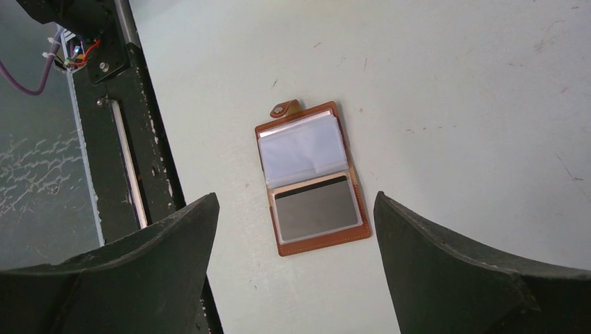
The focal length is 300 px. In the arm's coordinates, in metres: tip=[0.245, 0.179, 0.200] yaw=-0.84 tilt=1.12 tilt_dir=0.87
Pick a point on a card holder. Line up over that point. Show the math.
Card holder: pixel (316, 205)
Where the gripper would land: (341, 217)
Gap right in the picture ≈ -0.026 m
Gap up in the picture ≈ 0.013 m
Picture right, in the arm's axes = (cos(yaw), sin(yaw)) = (cos(-0.84), sin(-0.84)) = (0.667, -0.745)
Picture up, in the arm's axes = (-sin(yaw), cos(yaw)) = (0.745, 0.667)
Move = gap right × picture right + gap up × picture up = -0.026 × (0.667, -0.745) + 0.013 × (0.745, 0.667) = (-0.008, 0.028) m
Target = tip + move = (0.245, 0.179) + (-0.008, 0.028) = (0.237, 0.207) m
Distance to move = √((-0.008)² + 0.028²) = 0.029 m
Lined up before moving (within 0.02 m)? 0.029 ≥ 0.02, so no
